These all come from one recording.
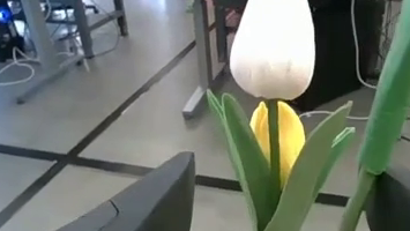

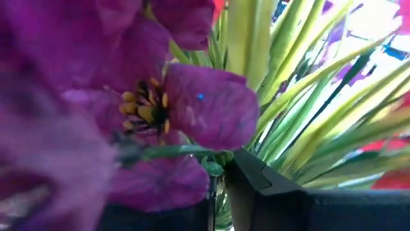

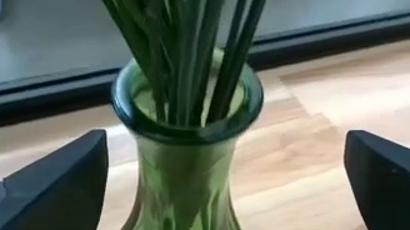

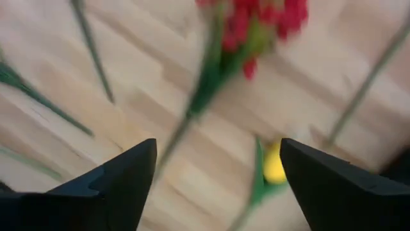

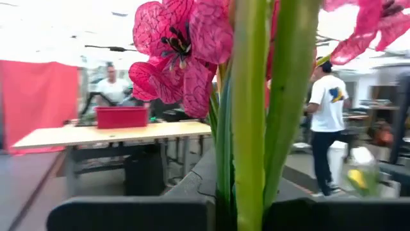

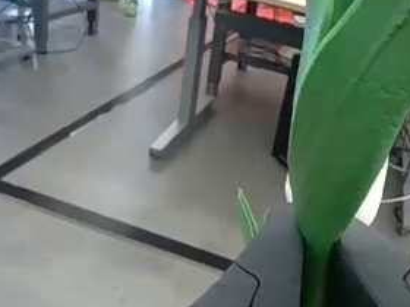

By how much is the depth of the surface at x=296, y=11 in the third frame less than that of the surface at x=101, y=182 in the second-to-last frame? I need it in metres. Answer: 0.78 m
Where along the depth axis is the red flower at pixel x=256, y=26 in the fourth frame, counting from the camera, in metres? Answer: roughly 0.19 m
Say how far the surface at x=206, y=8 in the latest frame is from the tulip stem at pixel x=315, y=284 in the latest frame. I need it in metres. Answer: roughly 2.24 m
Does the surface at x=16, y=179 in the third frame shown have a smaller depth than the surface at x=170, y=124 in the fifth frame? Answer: yes
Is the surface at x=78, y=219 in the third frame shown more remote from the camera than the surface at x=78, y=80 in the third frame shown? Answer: no
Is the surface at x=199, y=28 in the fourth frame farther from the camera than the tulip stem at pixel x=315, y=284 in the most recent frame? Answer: yes
